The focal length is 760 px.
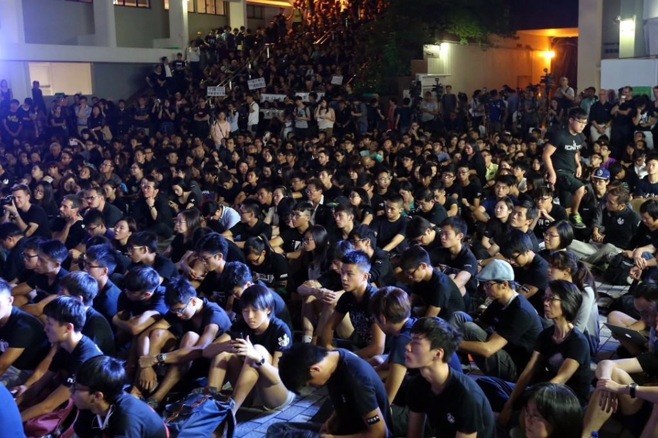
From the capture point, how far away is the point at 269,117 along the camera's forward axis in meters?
20.2

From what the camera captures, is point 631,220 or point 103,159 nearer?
point 631,220

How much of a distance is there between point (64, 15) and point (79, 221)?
18488 mm

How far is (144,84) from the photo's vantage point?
25.7 m

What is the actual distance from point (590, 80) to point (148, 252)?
17082 millimetres

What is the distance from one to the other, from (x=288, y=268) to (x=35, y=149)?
36.0ft

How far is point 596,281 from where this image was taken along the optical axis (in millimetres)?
8695

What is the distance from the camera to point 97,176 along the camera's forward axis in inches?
508

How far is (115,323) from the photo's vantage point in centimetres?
636

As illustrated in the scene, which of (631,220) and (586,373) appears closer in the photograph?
(586,373)

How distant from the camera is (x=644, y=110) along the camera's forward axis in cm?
1531

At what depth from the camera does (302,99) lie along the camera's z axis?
20.5 metres

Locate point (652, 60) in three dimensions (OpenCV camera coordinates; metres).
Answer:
(7.73, -3.79, 18.16)

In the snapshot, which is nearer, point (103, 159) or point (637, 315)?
point (637, 315)

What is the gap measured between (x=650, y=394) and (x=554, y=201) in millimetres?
7168

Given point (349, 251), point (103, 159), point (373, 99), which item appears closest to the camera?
point (349, 251)

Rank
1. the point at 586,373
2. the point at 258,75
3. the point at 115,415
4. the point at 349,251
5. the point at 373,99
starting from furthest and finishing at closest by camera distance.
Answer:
the point at 258,75
the point at 373,99
the point at 349,251
the point at 586,373
the point at 115,415

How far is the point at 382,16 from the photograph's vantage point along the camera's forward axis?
927 inches

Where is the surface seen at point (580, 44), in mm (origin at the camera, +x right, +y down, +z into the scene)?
(7092, -4943, 21438)

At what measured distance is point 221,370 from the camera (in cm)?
559

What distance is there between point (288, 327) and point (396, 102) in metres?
17.1

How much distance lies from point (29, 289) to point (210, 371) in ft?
9.02

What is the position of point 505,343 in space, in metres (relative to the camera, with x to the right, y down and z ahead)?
(1.29, 0.91, 5.54)
